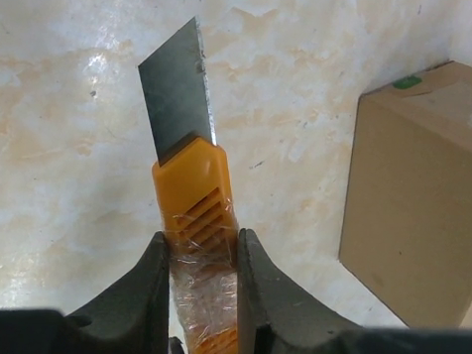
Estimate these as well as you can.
The separation between the fingertips and the knife at pixel (194, 183) measures 3 centimeters.
